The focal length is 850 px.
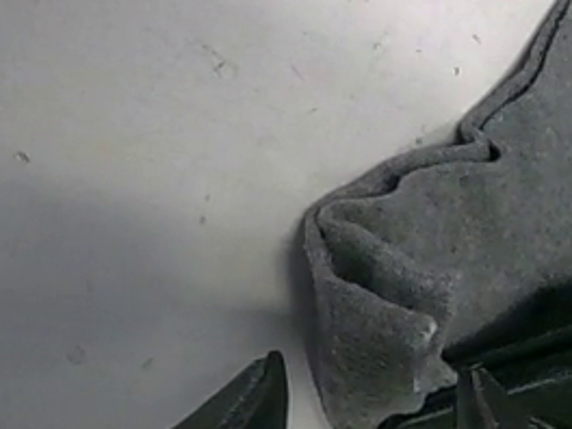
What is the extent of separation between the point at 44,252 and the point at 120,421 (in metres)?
0.038

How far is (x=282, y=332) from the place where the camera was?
0.591ft

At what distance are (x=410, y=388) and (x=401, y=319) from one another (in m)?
0.022

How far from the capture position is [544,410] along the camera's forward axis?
0.635 ft

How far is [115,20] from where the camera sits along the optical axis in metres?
0.136

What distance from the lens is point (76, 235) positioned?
0.144 m

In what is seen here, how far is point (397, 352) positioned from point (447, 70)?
2.45 inches

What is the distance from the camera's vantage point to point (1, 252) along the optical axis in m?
0.137

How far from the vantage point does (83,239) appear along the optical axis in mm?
145

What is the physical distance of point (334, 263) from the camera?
179 mm

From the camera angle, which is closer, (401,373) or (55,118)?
(55,118)

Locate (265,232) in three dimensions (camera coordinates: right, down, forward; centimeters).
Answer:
(-0.4, 0.4, 16.8)

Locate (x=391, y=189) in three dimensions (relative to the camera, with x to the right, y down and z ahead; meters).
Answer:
(0.023, -0.005, 0.182)

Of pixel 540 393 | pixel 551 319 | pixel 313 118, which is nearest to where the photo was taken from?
pixel 313 118

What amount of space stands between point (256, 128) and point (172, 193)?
0.065 ft

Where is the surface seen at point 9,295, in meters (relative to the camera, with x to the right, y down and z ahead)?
(-0.043, 0.013, 0.140)

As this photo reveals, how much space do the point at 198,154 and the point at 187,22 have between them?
2.3 cm

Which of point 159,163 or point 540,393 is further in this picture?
point 540,393

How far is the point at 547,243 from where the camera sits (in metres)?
0.210

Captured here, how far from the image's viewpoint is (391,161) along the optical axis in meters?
0.182

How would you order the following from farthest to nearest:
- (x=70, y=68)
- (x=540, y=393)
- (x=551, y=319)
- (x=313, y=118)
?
1. (x=551, y=319)
2. (x=540, y=393)
3. (x=313, y=118)
4. (x=70, y=68)

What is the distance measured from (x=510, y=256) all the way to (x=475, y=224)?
0.018 metres
